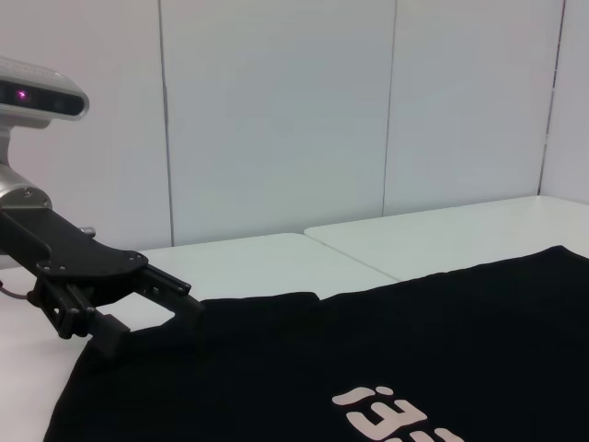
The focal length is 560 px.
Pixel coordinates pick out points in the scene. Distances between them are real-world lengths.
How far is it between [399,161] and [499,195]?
0.28 meters

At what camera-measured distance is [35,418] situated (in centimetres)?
40.8

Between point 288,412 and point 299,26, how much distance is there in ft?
1.96

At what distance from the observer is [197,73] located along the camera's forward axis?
30.56 inches

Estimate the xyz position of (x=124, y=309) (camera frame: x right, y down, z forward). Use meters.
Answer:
(-0.187, 0.093, 0.596)

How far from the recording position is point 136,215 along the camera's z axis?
0.79 m

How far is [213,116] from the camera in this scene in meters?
0.81

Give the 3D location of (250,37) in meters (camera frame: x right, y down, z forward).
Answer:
(-0.071, -0.263, 0.797)

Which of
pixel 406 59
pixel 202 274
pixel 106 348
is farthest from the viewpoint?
pixel 406 59

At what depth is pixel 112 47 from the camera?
0.71 m

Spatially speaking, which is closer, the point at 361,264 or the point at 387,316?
the point at 387,316

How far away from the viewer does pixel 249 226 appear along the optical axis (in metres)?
0.89

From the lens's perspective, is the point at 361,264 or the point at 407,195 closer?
the point at 361,264

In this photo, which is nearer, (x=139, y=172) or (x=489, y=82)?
(x=139, y=172)

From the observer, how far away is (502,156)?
1.11m

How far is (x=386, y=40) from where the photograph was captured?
35.66 inches

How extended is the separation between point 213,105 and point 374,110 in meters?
0.28

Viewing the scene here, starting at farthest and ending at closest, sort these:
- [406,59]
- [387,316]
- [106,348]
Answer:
1. [406,59]
2. [387,316]
3. [106,348]

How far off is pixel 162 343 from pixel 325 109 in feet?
1.67

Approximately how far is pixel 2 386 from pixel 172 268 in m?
0.29

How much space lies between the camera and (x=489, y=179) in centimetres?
111.5

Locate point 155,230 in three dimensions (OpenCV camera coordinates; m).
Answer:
(-0.211, 0.012, 0.813)

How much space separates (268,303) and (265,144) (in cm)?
33.0
